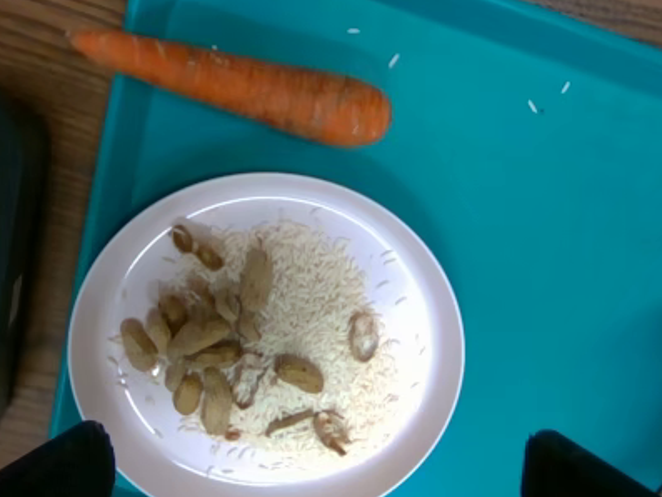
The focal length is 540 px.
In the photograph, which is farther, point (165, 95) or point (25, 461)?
point (165, 95)

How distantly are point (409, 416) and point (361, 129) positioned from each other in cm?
14.9

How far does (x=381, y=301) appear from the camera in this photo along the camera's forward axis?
0.866 ft

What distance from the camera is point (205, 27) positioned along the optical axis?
233 mm

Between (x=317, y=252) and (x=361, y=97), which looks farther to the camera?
(x=317, y=252)

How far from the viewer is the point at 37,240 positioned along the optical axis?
0.252 metres

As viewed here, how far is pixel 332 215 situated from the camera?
0.252m

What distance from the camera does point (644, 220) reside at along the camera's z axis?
10.74 inches

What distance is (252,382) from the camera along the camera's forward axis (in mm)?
258

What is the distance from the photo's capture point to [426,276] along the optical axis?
0.256 m

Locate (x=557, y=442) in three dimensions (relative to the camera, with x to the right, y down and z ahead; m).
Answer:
(0.036, 0.031, 0.086)

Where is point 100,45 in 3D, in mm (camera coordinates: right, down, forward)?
(-89, -78, 207)

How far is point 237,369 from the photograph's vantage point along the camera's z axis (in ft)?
0.838

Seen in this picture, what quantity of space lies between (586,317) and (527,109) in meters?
0.114

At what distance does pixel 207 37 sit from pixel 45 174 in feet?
0.316

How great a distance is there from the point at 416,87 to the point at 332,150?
4.7cm

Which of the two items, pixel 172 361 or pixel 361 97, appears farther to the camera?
pixel 172 361
